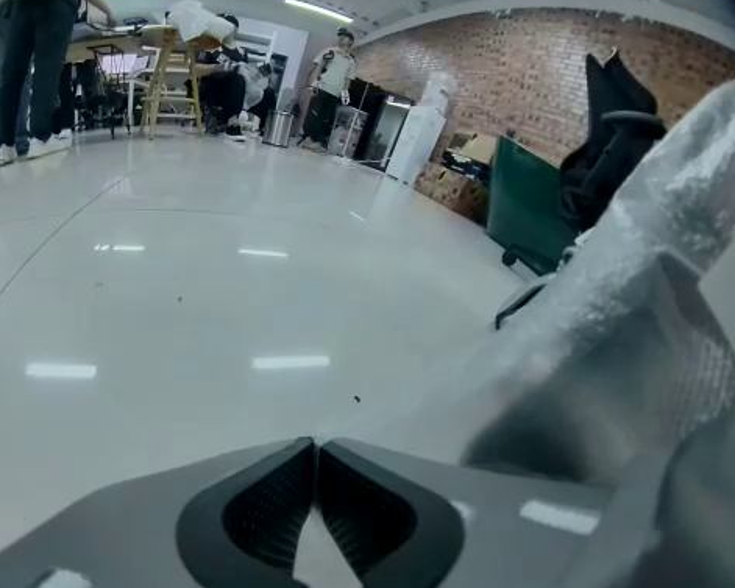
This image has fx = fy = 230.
The distance from the camera to the surface at (111, 350) is 0.105 m.
The distance from the camera to the surface at (334, 294) is 0.276 m.
The distance from the camera to the surface at (320, 147) is 2.965 m.
